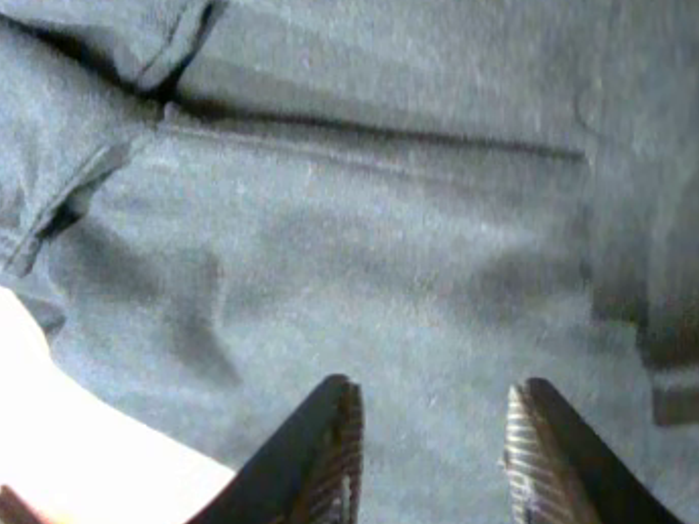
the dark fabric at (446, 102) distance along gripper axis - 1.4 inches
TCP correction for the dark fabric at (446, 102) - right by 0.1 inches, then up by 1.4 inches
